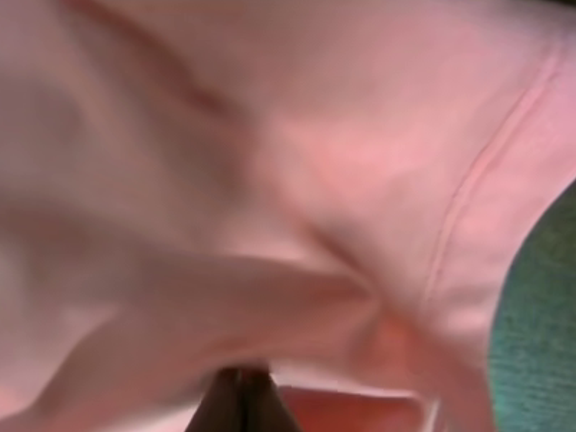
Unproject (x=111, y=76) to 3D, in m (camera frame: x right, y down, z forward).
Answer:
(-0.037, -0.029, 0.095)

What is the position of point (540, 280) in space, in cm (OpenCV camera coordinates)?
(6.0, 1.6, 11.7)

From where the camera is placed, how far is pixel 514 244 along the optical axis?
112 mm

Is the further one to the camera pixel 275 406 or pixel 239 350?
pixel 239 350

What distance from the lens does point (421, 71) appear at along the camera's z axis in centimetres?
9.8

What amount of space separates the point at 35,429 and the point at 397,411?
0.310 feet

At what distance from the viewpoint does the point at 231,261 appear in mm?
107

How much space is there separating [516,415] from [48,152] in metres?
0.134

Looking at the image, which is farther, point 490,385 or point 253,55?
point 490,385

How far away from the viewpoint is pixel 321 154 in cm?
10.1

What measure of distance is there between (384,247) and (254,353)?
0.039 metres

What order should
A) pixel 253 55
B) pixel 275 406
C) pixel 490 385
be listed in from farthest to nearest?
pixel 490 385, pixel 253 55, pixel 275 406

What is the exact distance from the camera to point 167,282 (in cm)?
10.8

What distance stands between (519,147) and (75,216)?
0.322 ft

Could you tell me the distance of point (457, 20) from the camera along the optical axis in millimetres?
96

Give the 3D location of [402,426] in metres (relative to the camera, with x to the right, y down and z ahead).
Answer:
(0.029, 0.054, 0.121)

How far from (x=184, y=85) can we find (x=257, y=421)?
0.067 metres

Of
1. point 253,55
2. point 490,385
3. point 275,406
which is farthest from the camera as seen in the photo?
point 490,385

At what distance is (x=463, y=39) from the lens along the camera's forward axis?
97 mm

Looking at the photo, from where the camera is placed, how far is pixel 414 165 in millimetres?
103

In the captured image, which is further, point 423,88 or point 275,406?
point 423,88

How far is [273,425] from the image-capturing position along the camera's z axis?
6.7 cm

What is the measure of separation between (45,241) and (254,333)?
2.11 inches
